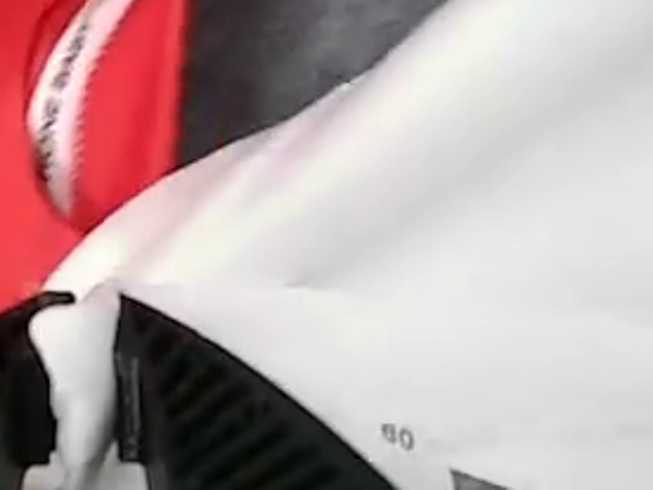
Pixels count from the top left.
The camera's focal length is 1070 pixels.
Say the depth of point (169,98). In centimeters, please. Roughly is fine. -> roughly 17 centimeters
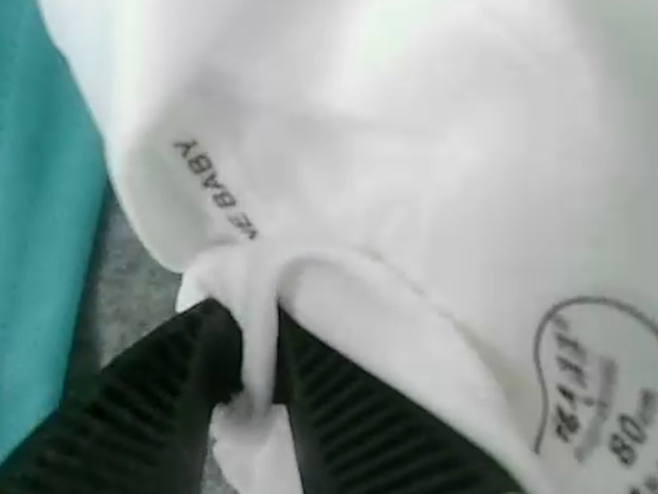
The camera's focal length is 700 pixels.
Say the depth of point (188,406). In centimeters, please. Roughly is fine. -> roughly 10 centimeters
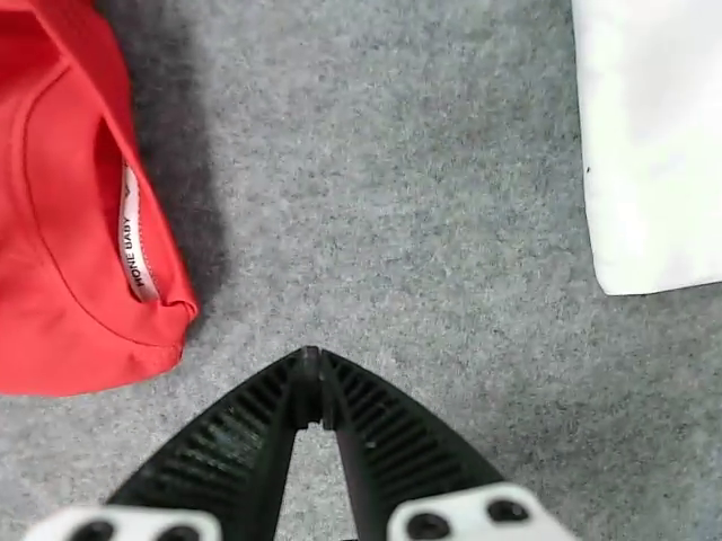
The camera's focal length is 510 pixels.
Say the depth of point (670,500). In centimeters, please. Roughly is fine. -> roughly 23 centimeters
